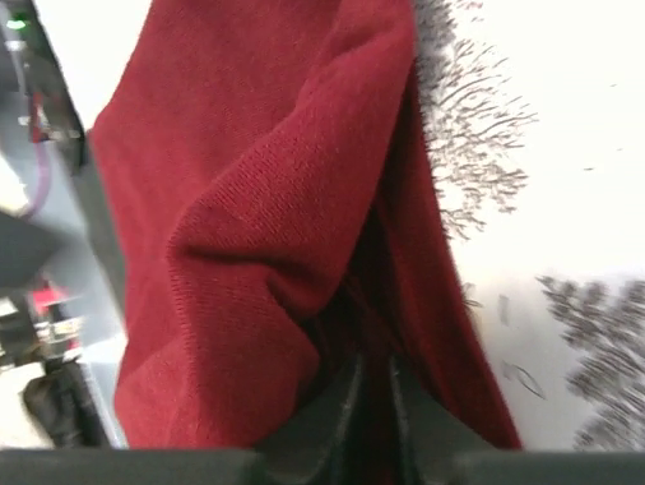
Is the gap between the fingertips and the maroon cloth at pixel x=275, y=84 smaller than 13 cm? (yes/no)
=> Yes
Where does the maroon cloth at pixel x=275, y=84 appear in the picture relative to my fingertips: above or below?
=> Above
